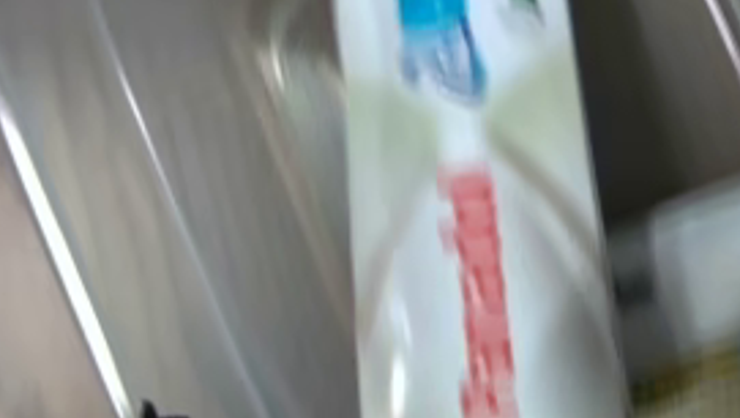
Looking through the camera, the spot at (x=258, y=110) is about 23.0 centimeters away.
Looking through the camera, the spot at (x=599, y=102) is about 21.2 centimeters away.
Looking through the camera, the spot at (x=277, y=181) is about 23.0 centimeters away.
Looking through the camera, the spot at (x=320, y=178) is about 22.8 centimeters away.
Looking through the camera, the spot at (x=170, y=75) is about 23.4 centimeters away.
